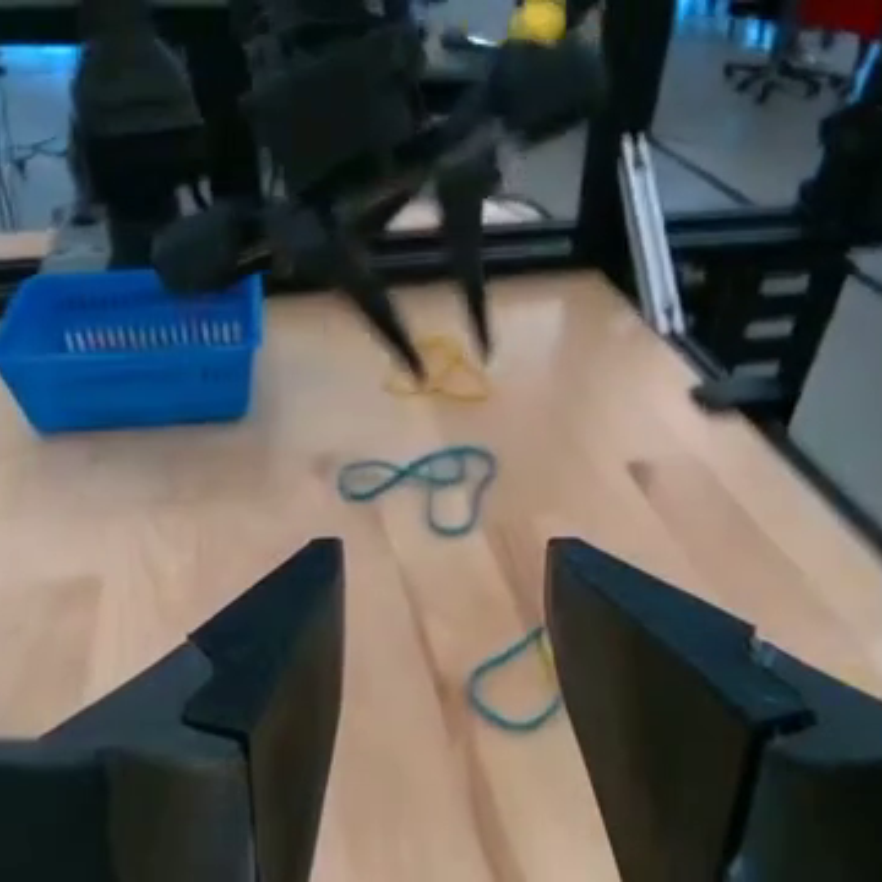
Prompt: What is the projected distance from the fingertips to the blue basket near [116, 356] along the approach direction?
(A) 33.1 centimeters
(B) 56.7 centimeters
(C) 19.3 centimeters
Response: A

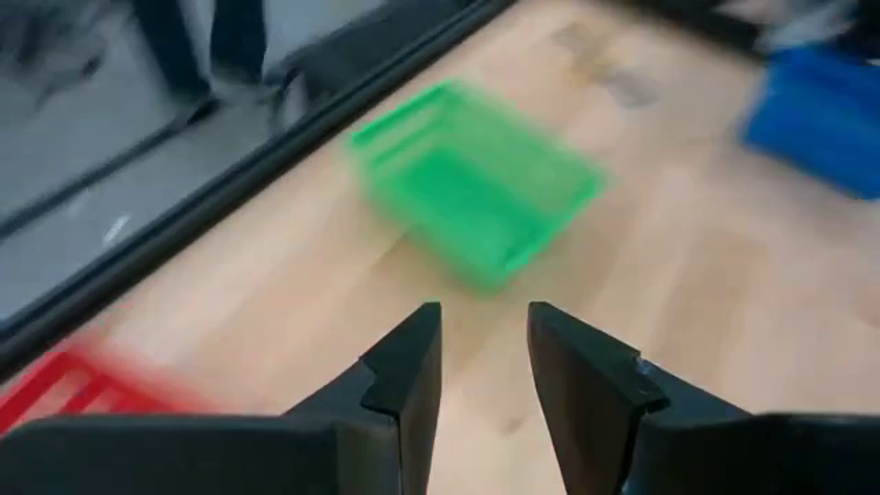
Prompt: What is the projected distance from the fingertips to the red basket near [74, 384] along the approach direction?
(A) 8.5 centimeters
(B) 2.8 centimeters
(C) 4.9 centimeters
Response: A

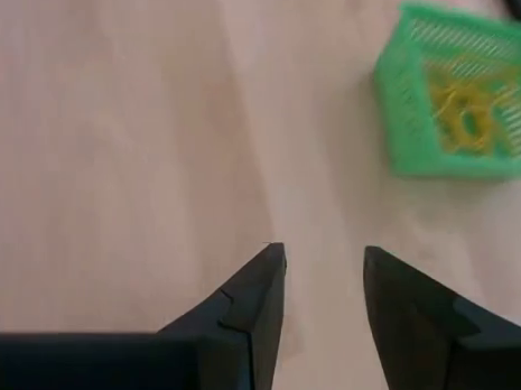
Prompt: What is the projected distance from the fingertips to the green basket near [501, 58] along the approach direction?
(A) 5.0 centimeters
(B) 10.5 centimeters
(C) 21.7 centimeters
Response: C

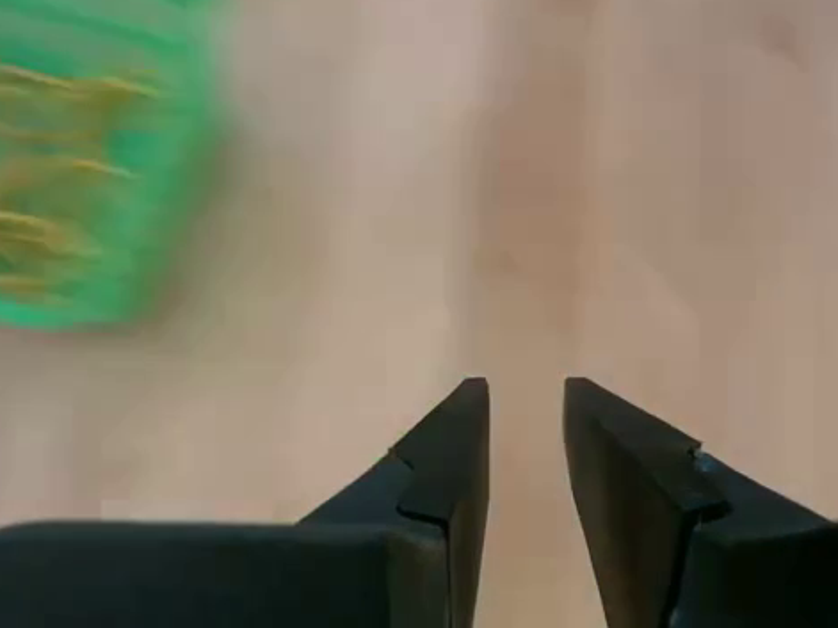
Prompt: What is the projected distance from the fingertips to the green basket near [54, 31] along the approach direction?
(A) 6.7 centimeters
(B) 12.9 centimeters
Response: B

